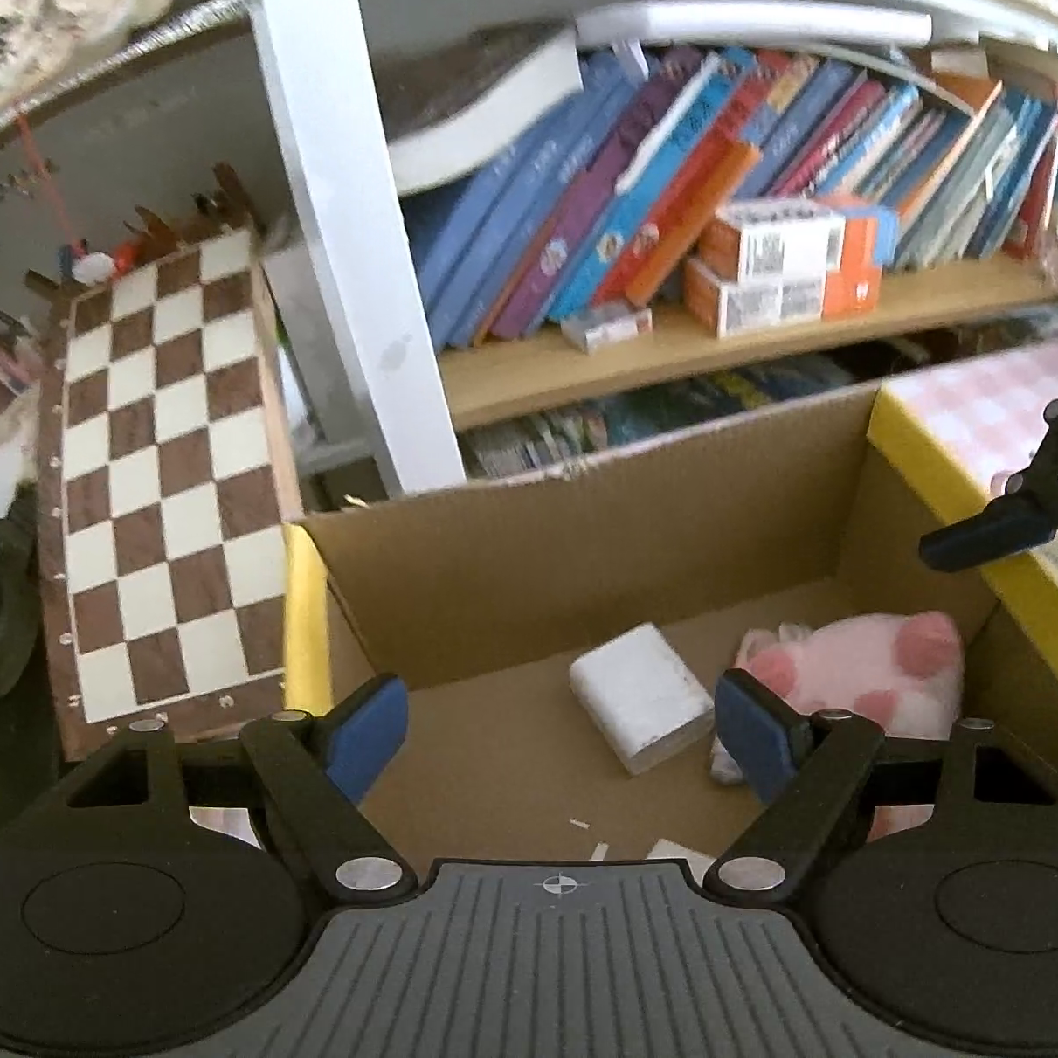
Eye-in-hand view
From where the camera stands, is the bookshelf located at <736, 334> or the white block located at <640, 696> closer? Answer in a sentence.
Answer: In the depth comparison of the bookshelf located at <736, 334> and the white block located at <640, 696>, the closer one is the white block.
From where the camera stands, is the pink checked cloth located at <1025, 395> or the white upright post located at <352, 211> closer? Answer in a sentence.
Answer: In the depth comparison of the pink checked cloth located at <1025, 395> and the white upright post located at <352, 211>, the closer one is the white upright post.
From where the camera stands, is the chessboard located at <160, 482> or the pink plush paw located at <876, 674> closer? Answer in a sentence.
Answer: In the depth comparison of the chessboard located at <160, 482> and the pink plush paw located at <876, 674>, the closer one is the pink plush paw.
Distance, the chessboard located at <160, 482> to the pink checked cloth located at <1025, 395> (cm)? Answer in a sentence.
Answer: The distance separating the chessboard located at <160, 482> and the pink checked cloth located at <1025, 395> is roughly 59.3 cm.
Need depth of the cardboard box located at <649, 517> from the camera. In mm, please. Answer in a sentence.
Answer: From the viewpoint of this photo, the cardboard box located at <649, 517> is 252 mm away.
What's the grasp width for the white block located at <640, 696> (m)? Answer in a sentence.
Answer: The breadth of the white block located at <640, 696> is about 0.044 m.
